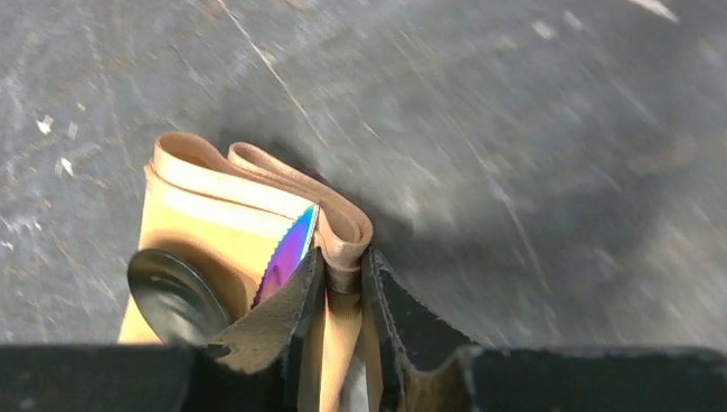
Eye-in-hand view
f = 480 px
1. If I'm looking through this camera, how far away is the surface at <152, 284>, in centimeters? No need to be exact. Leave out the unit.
16
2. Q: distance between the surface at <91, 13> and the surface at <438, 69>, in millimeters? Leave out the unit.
162
